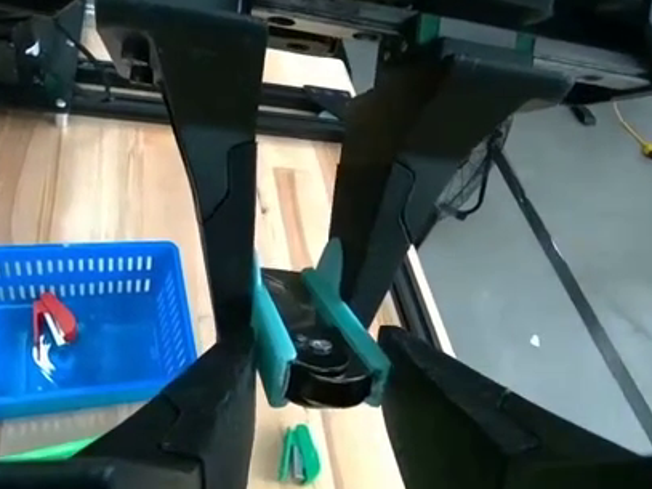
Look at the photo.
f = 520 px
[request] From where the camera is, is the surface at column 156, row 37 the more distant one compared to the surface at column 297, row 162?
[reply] no
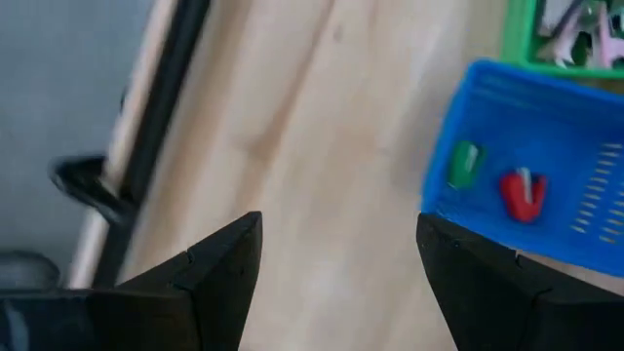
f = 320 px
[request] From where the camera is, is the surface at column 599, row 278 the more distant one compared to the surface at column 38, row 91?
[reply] no
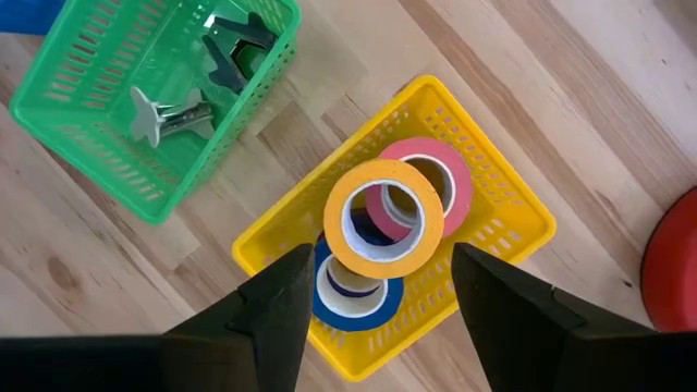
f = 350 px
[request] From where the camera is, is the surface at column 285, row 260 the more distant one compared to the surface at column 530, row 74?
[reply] no
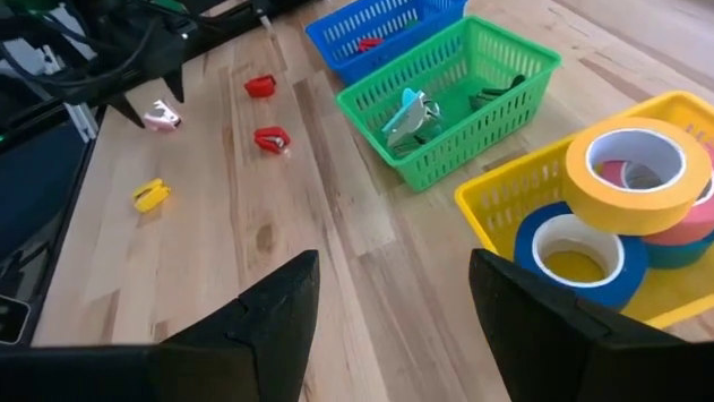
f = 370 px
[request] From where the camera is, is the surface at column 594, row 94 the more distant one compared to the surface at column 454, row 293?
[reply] yes
